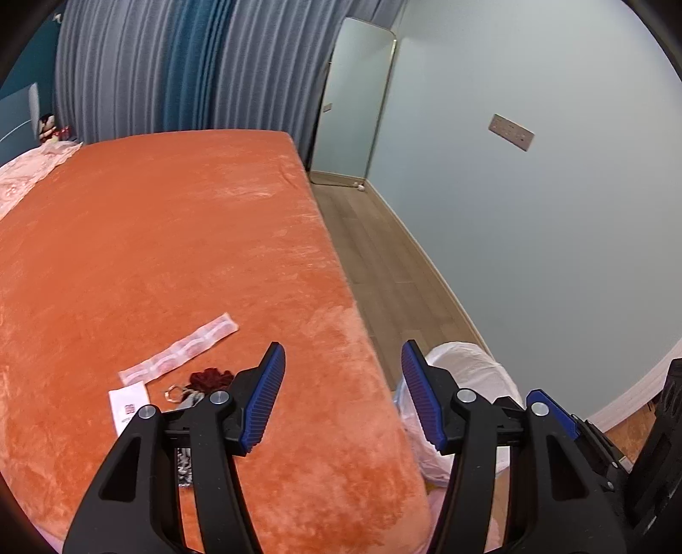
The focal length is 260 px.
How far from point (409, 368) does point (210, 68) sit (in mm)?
2015

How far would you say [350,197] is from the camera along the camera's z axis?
1.982m

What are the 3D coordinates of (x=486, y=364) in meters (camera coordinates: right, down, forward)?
(0.287, 0.172, 0.441)

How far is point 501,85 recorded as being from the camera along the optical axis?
80.9cm

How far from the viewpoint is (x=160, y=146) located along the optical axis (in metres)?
0.915

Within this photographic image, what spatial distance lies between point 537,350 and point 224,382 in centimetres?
108.7

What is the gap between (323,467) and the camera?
0.273 metres

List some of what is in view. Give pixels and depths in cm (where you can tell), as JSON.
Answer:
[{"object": "mirror", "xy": [353, 102]}, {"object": "bin", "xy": [469, 366], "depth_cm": 46.3}, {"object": "orange bed", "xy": [170, 235], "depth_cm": 52.0}, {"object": "long clear wrapper strip", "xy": [179, 349]}, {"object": "dark red scrunchie", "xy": [209, 379], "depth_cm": 30.8}, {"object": "white card", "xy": [127, 404]}]

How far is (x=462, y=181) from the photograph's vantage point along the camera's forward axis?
117.5cm

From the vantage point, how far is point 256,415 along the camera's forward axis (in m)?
0.082

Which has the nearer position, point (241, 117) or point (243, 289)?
point (243, 289)

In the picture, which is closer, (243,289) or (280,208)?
(243,289)

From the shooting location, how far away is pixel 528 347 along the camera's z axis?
0.857m

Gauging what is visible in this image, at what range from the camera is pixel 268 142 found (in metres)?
1.129

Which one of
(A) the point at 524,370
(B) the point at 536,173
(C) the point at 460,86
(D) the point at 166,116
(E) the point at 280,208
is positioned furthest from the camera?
(D) the point at 166,116

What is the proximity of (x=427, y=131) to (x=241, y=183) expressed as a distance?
119.8cm

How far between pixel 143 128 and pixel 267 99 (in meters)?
0.990

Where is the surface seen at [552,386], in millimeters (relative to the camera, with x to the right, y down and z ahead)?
(840, 437, 721)
